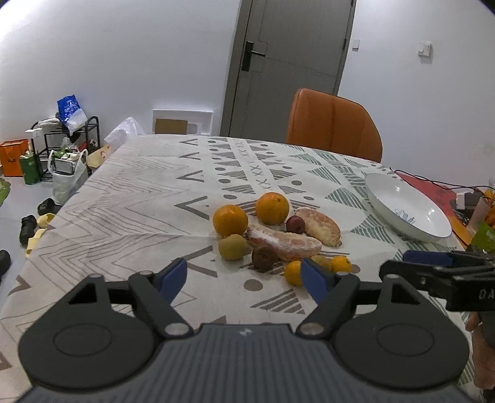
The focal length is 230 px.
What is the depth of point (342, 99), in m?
0.839
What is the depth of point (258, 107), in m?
1.617
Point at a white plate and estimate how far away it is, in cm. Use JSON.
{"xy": [401, 205], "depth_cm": 39.4}
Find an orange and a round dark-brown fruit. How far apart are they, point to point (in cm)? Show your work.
Orange: pixel (272, 206), depth ≈ 27.0 cm
Round dark-brown fruit: pixel (296, 225), depth ≈ 26.7 cm
Offset in the image plane ≈ 3.7 cm
Depth offset = 27.0 - 26.7 = 0.3 cm
Straight-line distance = sqrt(offset in the image plane^2 + depth offset^2) = sqrt(3.7^2 + 0.3^2) = 3.7 cm
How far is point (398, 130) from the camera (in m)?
1.031
